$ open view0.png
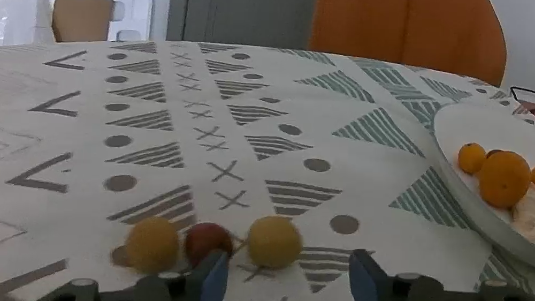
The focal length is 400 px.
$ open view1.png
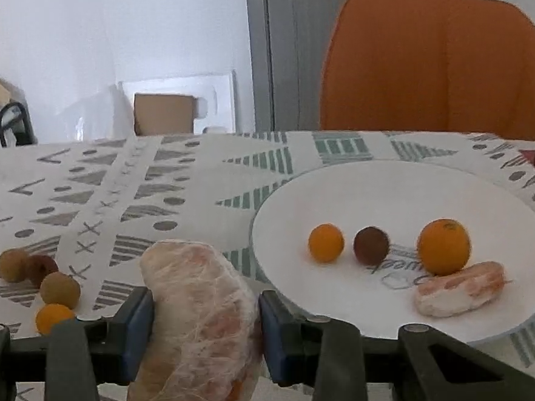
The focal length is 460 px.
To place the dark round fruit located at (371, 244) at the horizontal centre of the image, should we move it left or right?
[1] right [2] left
[2] left
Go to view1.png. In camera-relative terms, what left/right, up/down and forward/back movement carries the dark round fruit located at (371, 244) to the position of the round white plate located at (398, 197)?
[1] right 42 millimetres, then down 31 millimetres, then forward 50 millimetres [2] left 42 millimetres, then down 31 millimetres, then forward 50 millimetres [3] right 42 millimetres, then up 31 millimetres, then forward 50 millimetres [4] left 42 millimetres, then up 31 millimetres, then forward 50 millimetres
[3] right 42 millimetres, then up 31 millimetres, then forward 50 millimetres
